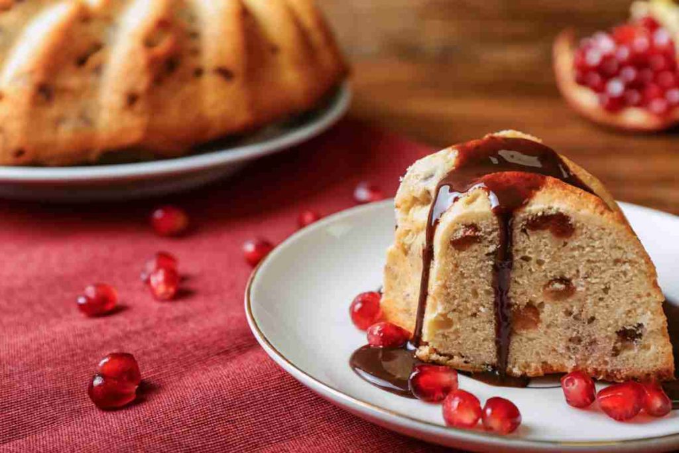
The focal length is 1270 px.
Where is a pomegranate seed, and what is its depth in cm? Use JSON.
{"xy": [432, 381], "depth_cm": 33.4}
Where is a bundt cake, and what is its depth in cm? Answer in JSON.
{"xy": [521, 267], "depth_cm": 34.3}
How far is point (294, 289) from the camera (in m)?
0.384
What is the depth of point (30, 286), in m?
0.426
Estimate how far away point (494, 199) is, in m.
0.337
